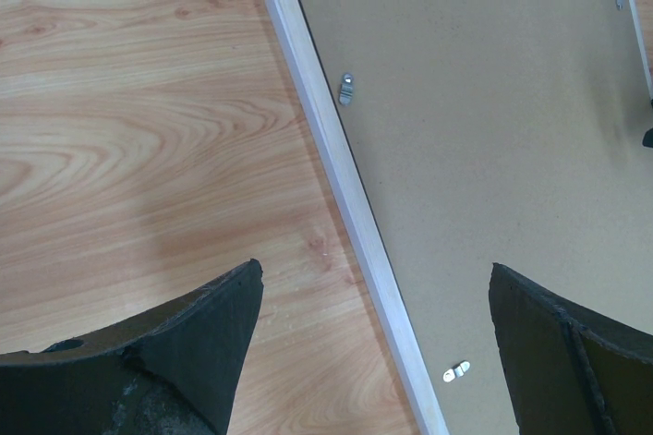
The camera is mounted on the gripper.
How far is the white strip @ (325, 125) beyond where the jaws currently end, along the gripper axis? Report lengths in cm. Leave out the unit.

14

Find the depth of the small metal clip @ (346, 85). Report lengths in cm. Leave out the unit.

28

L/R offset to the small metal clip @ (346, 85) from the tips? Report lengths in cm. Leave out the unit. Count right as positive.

-2

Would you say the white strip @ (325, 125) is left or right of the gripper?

left

